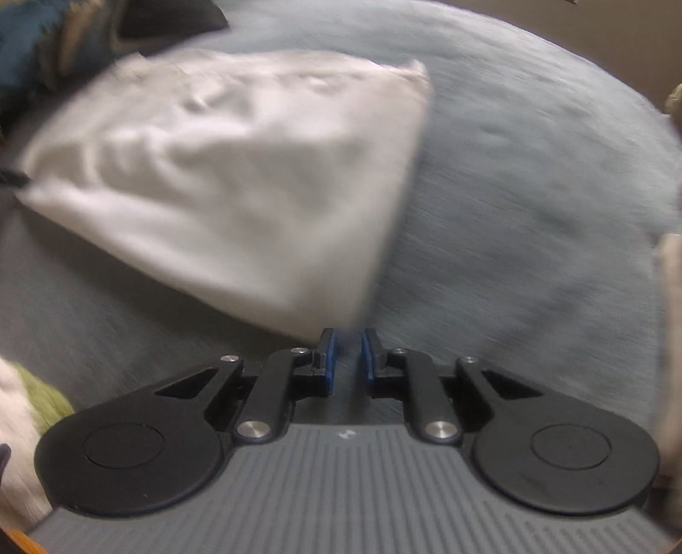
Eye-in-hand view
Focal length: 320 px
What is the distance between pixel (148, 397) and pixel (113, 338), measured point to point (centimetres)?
13.7
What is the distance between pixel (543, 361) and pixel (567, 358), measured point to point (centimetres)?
1.8
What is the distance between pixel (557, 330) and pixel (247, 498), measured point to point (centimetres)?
17.8
